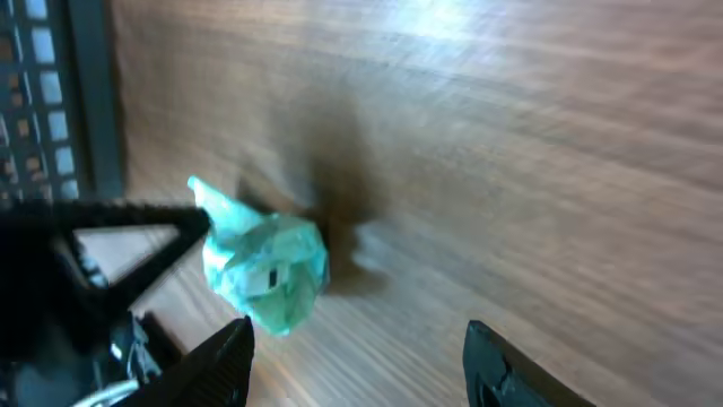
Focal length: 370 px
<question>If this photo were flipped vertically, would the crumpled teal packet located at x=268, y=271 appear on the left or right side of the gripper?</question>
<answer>left</answer>
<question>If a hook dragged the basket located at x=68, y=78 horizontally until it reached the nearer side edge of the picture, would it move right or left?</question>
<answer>left</answer>
